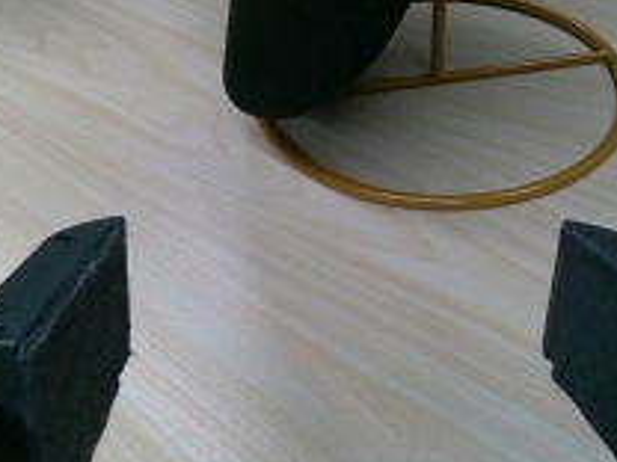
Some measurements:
Operator: Find the distance between the thin gold stand at (440, 72) and the camera. Report lengths in centimetres.
Robot: Approx. 28.7 cm.
Operator: camera to point (493, 57) distance pls
Report lengths in centimetres.
Robot: Approx. 29.8 cm.
Operator: Quick one: point (215, 19) nearer the lens than point (360, 149)?
Robot: No.
Operator: So how far away from us is point (271, 306) in this picture? Report lengths in centimetres.
Robot: Approx. 21.1 cm.
Operator: Estimate the distance from the camera to point (446, 270). Report lengths in centimetres.
Robot: Approx. 21.6 cm.
Operator: how far away is point (372, 22) from the camera in this shot
Report lengths in centimetres.
Robot: Approx. 18.8 cm.
